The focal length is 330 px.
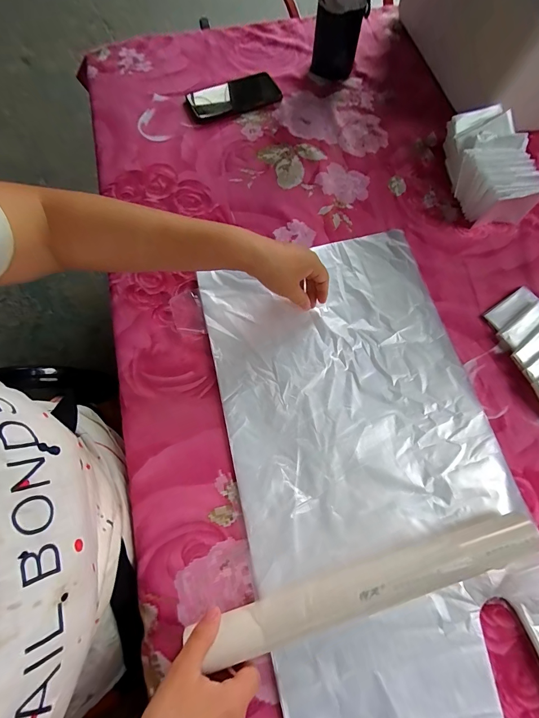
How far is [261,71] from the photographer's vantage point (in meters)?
0.59

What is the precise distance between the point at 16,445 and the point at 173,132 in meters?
0.56

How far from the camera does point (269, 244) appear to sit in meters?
0.33

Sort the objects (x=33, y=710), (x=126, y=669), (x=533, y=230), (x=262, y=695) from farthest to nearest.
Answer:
(x=533, y=230)
(x=126, y=669)
(x=262, y=695)
(x=33, y=710)

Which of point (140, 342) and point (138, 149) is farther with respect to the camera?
point (138, 149)

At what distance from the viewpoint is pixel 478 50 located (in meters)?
0.54

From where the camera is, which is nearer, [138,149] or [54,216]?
[54,216]

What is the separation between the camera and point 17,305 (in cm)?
106.0

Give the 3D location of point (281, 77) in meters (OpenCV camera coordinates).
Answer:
(0.022, -0.523, 0.606)

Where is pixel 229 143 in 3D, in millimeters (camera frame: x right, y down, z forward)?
(-67, -359, 546)

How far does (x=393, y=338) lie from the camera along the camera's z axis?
0.44m

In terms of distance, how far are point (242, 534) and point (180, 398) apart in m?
0.17

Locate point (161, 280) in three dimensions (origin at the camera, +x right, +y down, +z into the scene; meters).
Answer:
(-0.153, -0.111, 0.464)

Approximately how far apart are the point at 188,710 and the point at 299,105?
2.619ft

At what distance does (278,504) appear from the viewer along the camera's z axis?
0.36 metres

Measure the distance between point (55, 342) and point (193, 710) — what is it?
109.2cm

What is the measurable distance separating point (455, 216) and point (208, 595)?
61.4 cm

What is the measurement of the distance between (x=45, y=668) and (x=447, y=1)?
0.98m

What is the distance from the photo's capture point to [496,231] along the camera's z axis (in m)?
0.50

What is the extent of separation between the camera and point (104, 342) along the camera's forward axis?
3.591 ft

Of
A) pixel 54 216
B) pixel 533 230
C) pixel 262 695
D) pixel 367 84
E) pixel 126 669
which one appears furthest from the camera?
pixel 367 84

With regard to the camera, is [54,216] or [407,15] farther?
[407,15]

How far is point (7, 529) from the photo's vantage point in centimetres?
19.9
